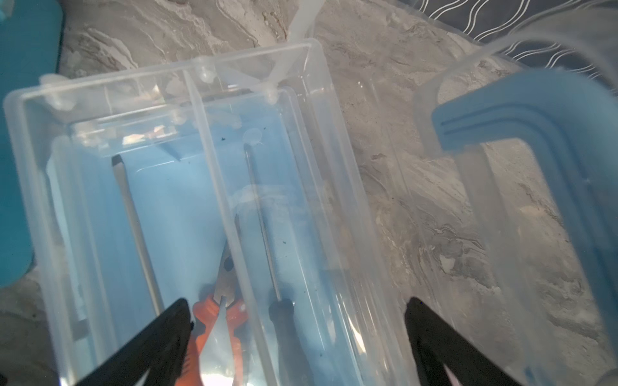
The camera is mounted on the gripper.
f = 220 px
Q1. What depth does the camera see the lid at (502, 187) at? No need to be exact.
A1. Close to 31 cm.

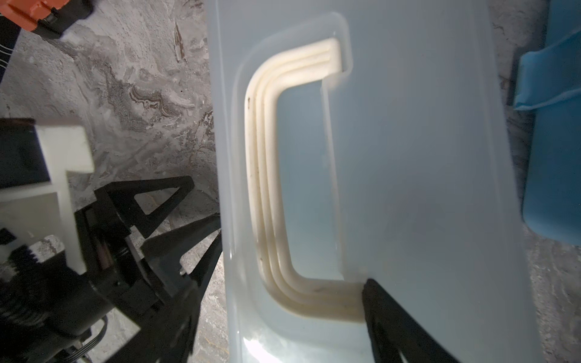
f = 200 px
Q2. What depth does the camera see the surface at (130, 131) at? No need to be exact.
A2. Close to 28 cm.

